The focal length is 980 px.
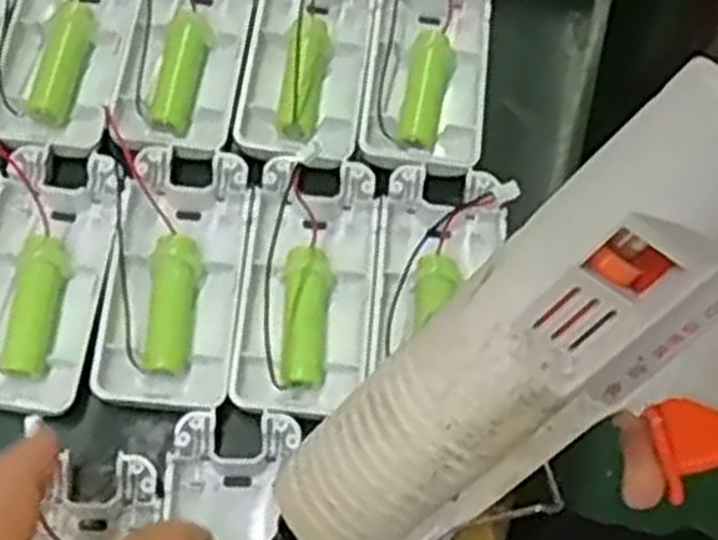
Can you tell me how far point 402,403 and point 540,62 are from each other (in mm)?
191

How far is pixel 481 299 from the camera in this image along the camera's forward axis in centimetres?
24.2

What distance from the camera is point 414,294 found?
349 mm

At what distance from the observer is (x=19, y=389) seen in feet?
1.064

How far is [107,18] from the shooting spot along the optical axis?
0.386 metres

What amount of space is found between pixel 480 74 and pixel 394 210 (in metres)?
0.066

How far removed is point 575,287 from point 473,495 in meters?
0.077

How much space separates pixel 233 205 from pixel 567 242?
15.9cm

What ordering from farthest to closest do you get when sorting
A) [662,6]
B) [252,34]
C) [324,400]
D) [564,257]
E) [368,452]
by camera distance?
[662,6] > [252,34] > [324,400] > [368,452] > [564,257]

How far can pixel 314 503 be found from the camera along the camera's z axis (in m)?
0.271

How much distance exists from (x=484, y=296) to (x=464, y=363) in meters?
0.017

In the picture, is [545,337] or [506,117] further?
[506,117]

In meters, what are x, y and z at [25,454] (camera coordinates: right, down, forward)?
(-0.085, 0.047, 0.247)

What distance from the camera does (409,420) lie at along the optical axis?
253 millimetres

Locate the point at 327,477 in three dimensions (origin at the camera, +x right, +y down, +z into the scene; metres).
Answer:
(-0.009, 0.057, 0.269)

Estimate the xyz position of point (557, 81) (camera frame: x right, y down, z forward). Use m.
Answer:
(0.079, -0.074, 0.390)

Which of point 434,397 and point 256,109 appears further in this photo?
point 256,109

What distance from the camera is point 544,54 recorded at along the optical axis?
15.49 inches

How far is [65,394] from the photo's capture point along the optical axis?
1.067 feet

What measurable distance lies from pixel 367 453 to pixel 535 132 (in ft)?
0.557

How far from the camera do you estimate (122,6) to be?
1.261 feet

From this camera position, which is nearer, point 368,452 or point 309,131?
point 368,452

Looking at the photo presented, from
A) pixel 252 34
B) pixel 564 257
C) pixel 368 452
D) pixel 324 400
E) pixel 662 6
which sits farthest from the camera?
pixel 662 6
